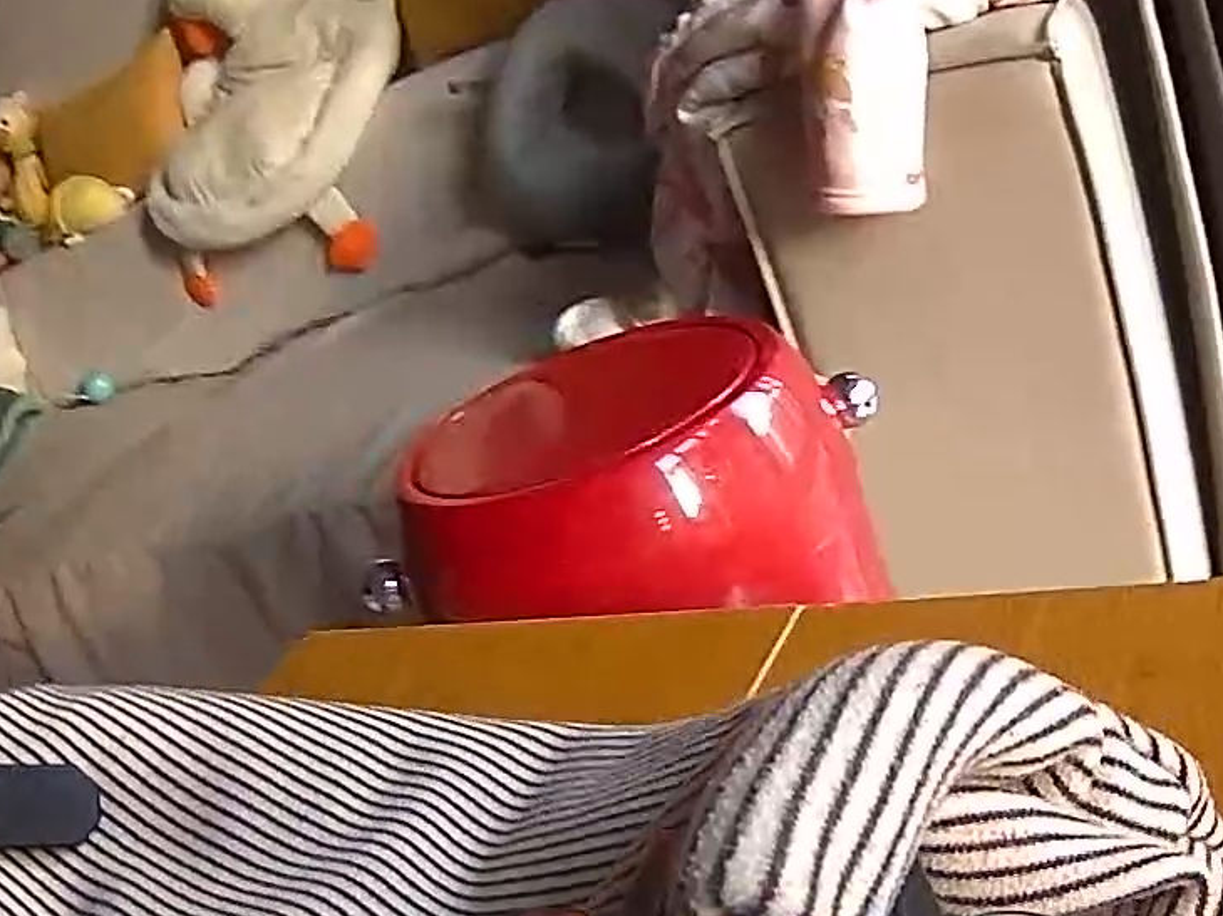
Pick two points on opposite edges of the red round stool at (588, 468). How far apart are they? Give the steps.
True span ≈ 24.1 cm
Endpoints: (399, 479), (851, 455)
Span in the image = √((851 − 399)² + (479 − 455)²) = 453 px
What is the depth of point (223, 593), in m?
1.169
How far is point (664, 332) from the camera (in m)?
0.721
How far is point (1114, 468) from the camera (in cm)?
82.9
